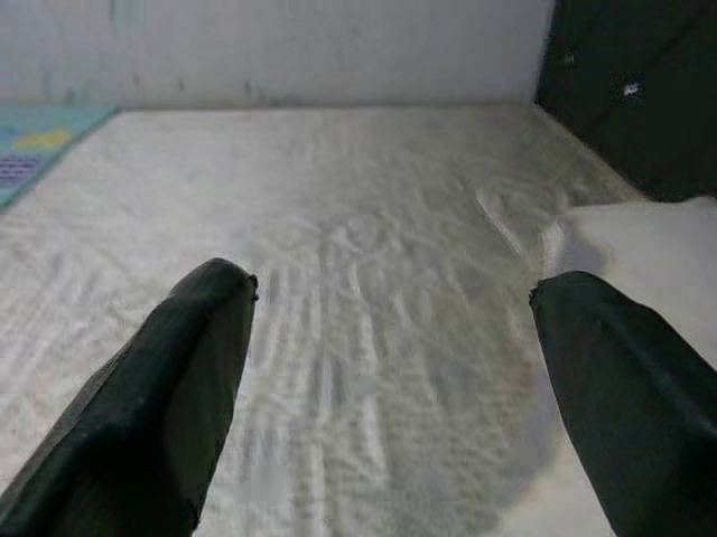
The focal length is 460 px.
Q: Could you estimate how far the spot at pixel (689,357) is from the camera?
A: About 7 centimeters
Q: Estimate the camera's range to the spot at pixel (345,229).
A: About 80 centimeters
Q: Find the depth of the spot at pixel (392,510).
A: About 43 centimeters
